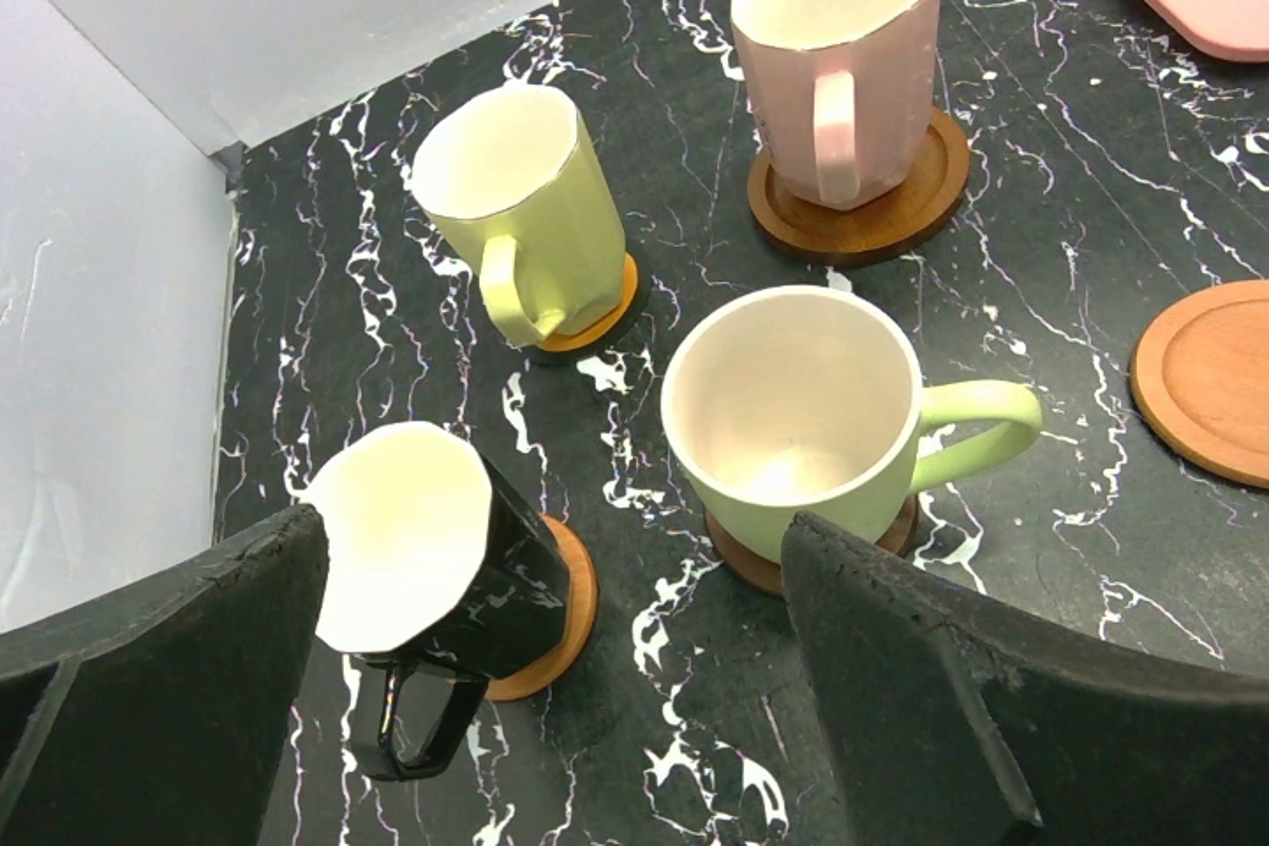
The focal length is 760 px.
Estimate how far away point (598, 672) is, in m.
0.34
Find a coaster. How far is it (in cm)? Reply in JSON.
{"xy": [1229, 356], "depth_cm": 29.4}
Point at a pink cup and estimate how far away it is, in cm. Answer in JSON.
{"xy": [834, 53], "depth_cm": 29.4}
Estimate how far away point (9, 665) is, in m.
0.07
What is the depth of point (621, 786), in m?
0.31
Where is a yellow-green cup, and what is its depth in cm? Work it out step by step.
Location: (513, 198)
Edges: (465, 105), (599, 316)
Size in the image = √((599 − 465)² + (316 − 105)²) = 250 px
Actual size ≈ 12.2 cm
Distance from the camera = focal length × actual size / size in the image = 760 × 12.2 / 250 = 37.1 cm
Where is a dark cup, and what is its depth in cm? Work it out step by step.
Location: (503, 624)
Edges: (397, 425), (473, 713)
Size in the image = √((473 − 397)² + (713 − 425)²) = 298 px
Actual size ≈ 11.5 cm
Distance from the camera = focal length × actual size / size in the image = 760 × 11.5 / 298 = 29.3 cm
